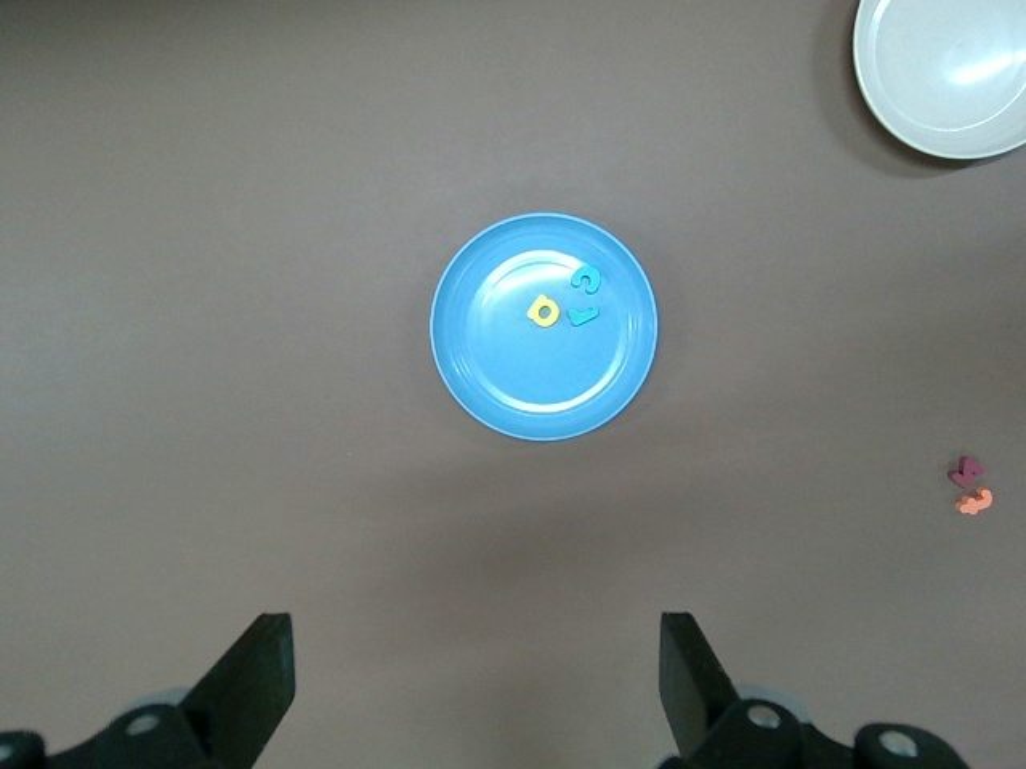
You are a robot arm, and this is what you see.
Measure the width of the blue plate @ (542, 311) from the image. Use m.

0.196m

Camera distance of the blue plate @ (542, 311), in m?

0.556m

